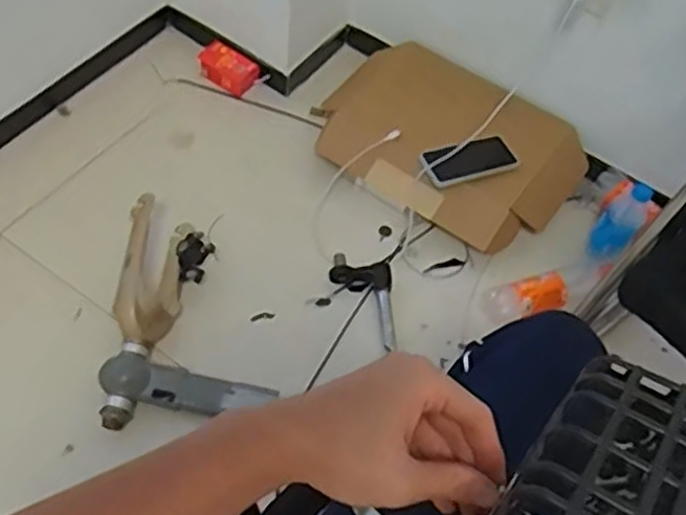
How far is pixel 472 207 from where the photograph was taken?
127.3 centimetres

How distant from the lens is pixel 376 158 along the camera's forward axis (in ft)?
4.31

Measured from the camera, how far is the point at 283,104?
1.46 metres

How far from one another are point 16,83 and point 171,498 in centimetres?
116.3

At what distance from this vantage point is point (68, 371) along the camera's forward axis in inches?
44.39

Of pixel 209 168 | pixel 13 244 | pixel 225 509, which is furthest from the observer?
pixel 209 168

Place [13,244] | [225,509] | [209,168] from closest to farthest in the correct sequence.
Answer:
[225,509]
[13,244]
[209,168]

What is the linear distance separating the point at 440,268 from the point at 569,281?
212mm

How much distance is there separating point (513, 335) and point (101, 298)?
87.7 centimetres

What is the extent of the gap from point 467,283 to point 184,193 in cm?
52.0

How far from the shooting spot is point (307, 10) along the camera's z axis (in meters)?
1.39

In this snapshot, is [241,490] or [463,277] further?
[463,277]

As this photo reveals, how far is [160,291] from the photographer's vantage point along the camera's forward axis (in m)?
1.14

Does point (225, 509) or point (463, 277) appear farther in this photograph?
point (463, 277)

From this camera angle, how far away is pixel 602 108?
53.71 inches

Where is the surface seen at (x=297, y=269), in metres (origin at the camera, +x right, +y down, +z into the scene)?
(-0.075, 0.021, 1.230)

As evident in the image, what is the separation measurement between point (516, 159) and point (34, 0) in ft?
2.85

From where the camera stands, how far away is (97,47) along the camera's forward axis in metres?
1.42

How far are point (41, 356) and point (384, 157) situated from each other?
65.9 cm

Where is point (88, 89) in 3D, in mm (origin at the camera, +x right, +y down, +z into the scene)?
(-483, -317, 1417)

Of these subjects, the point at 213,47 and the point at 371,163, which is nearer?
the point at 371,163

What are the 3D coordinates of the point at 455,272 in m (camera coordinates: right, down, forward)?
(0.192, 0.027, 1.281)

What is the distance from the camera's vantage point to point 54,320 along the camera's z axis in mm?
1152
